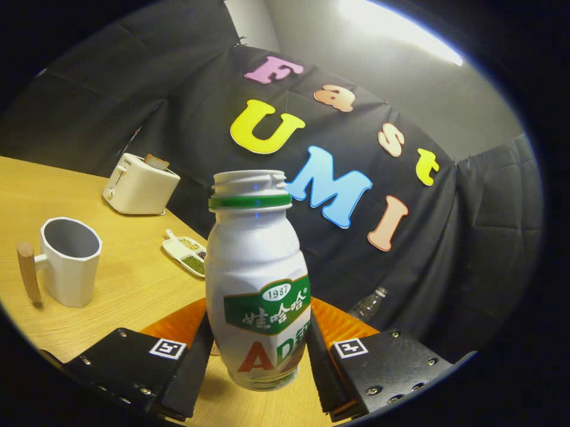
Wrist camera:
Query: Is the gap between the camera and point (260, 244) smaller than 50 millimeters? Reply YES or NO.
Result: NO
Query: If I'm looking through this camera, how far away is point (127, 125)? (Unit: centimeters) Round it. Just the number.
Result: 79
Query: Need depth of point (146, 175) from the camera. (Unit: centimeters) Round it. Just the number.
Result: 53
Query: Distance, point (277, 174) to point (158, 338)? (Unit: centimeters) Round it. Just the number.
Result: 11
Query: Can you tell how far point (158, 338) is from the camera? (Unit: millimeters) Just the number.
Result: 57
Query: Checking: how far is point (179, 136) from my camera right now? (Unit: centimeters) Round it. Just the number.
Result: 93
